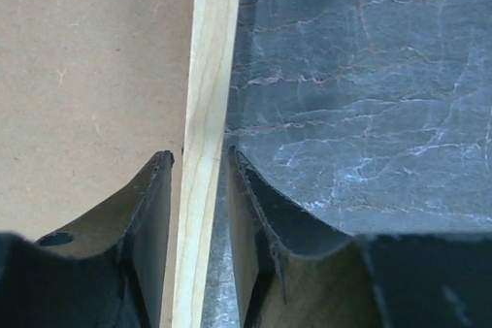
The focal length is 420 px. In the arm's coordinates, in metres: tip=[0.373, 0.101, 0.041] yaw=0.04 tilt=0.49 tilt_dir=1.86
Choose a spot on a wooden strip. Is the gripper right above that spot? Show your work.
Wooden strip: at (203, 130)
Spot straight below the gripper: (204, 135)
Gap right in the picture ≈ -0.001 m
Gap up in the picture ≈ 0.003 m
Picture right, in the arm's axes = (cos(yaw), sin(yaw)) = (cos(0.04), sin(0.04)) = (0.999, 0.040)
Picture up, in the arm's axes = (-sin(yaw), cos(yaw)) = (-0.040, 0.999)
Move = gap right * picture right + gap up * picture up = -0.001 * (0.999, 0.040) + 0.003 * (-0.040, 0.999) = (-0.001, 0.003) m
Target = tip + move = (0.373, 0.101) + (-0.001, 0.003) = (0.372, 0.104) m
Distance to move = sqrt((-0.001)^2 + 0.003^2) = 0.003 m
Lined up (within 0.02 m)? 0.003 < 0.02, so yes
